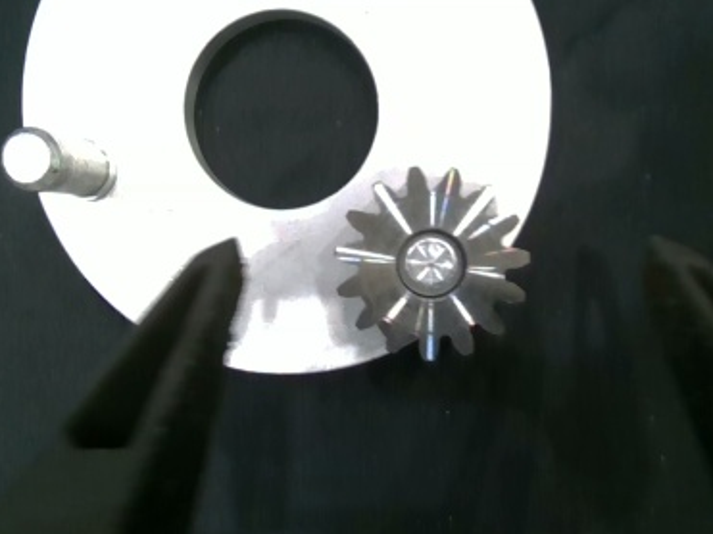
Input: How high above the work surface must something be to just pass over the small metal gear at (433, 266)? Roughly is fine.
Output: 4 centimeters
